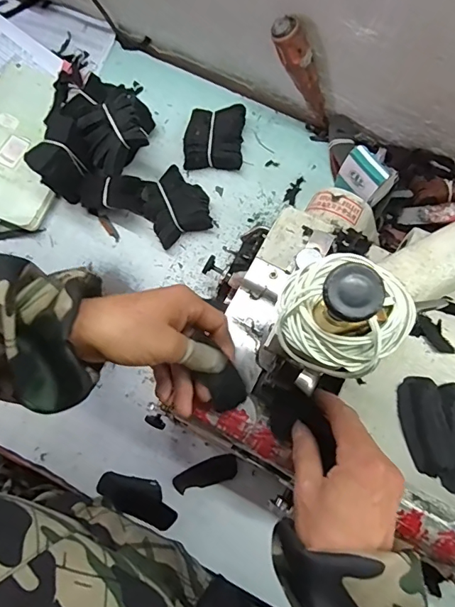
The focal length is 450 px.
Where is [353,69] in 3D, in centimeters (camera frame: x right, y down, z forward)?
(14.0, -25.9, 48.8)

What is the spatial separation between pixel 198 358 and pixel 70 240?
322mm

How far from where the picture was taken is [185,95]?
0.605 m

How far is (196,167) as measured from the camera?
0.575 metres

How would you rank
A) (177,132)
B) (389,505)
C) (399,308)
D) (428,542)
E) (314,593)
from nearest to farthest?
(399,308) < (314,593) < (389,505) < (428,542) < (177,132)

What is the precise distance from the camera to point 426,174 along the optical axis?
1.778 ft

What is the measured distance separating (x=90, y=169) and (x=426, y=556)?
533mm

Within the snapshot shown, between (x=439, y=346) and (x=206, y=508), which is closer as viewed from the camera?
(x=439, y=346)

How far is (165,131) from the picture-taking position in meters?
0.598

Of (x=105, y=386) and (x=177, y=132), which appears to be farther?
(x=177, y=132)

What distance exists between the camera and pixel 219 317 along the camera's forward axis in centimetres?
36.2

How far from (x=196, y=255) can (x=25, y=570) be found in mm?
393

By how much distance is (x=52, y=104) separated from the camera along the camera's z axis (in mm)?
591

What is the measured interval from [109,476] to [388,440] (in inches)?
12.32

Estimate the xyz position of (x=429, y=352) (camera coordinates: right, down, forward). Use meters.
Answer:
(0.174, 0.042, 0.385)

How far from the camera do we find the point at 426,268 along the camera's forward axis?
0.274 metres

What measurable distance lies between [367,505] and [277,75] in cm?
50.8

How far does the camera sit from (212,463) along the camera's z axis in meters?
0.511

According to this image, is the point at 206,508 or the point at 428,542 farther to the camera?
the point at 206,508

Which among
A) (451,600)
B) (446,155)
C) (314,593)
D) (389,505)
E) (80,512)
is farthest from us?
(446,155)

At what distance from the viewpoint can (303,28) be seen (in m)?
0.462

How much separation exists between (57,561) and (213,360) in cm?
16.2

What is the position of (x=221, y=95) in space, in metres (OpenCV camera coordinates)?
(-0.008, -0.277, 0.591)
